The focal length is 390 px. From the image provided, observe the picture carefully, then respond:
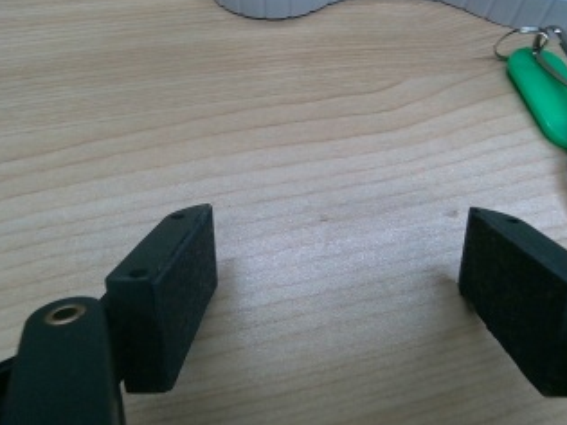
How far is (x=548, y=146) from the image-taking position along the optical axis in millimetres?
174

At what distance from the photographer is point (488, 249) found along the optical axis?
3.74 inches

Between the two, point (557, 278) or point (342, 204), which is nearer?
point (557, 278)

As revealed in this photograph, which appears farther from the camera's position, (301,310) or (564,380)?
(301,310)

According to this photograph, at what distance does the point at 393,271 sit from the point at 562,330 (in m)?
0.071

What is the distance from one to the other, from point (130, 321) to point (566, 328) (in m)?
0.081

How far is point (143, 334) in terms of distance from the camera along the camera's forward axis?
0.070m

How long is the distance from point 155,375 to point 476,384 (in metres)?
0.096

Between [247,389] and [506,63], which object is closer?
[247,389]

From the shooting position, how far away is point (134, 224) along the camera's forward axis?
5.72 inches

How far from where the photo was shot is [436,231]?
0.495 feet

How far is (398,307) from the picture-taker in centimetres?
13.6

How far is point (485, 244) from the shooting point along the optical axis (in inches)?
3.86

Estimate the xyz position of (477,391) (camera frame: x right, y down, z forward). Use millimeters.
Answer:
(61, 57, 120)

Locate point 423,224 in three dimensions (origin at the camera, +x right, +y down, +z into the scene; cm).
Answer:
(5.6, 0.5, 15.2)

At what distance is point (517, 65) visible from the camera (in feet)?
0.619

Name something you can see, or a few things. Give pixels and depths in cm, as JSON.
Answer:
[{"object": "glossy green tag", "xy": [548, 96], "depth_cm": 17.8}]

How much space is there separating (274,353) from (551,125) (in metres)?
0.159
